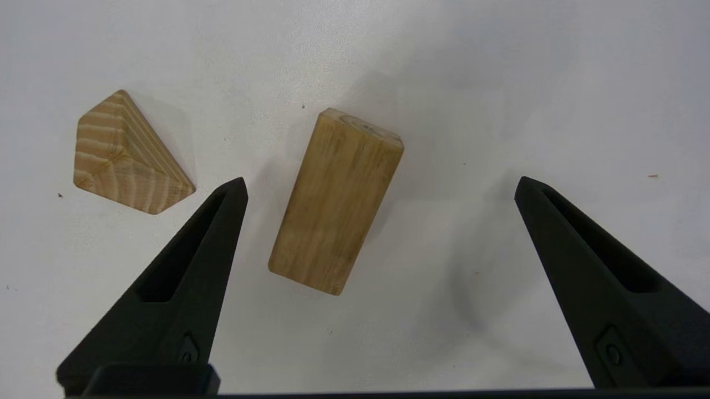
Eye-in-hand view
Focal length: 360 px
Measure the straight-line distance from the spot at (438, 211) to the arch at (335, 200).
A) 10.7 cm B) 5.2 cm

B) 5.2 cm

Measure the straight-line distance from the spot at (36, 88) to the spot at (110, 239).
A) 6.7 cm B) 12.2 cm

A) 6.7 cm

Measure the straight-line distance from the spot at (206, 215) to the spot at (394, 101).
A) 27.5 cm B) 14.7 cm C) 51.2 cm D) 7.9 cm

D) 7.9 cm

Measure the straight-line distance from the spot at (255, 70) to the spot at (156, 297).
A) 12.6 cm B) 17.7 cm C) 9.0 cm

C) 9.0 cm

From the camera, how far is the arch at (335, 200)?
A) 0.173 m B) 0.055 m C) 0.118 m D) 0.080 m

C) 0.118 m

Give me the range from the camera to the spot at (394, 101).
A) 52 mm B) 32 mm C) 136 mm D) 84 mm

C) 136 mm

